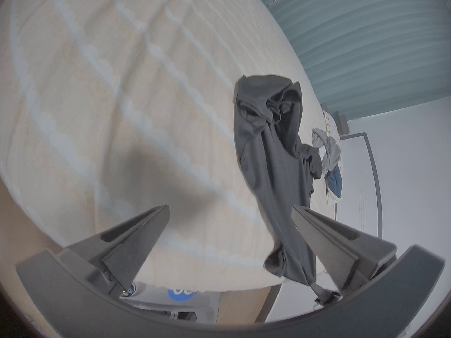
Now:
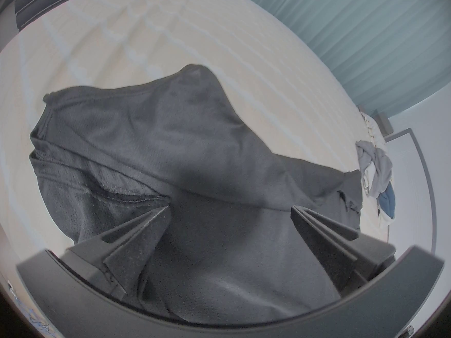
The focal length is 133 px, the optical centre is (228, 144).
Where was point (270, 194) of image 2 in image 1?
[253, 131]
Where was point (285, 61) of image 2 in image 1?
[269, 51]
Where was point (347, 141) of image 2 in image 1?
[306, 126]
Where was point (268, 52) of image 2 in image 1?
[258, 41]
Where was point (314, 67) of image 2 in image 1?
[290, 62]
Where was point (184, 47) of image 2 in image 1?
[204, 21]
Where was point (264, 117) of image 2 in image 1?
hidden
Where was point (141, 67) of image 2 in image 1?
[177, 26]
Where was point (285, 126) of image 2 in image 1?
hidden
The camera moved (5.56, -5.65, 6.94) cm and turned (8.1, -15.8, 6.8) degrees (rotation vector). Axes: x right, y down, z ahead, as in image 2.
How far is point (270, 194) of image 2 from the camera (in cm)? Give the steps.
In image 1: (253, 131)
Lens distortion: small
Without the rotation = (253, 131) rotated by (-8.1, 15.8, -6.8) degrees = (293, 144)
Disparity in y = 144 - 194 = -50 px
Pixels from centre = 144 - 144 = 0 px
Depth = (focal length · move down - pixels from centre · move ahead) / disparity = (133 · (-5.65) - 0 · 6.94) / (-50) = (-751.45 - 0) / (-50) = -751.45 / (-50) = 15.0 cm
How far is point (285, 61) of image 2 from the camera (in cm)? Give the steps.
In image 1: (269, 51)
Lens distortion: too large to triangulate
Depth ≈ 33.4 cm
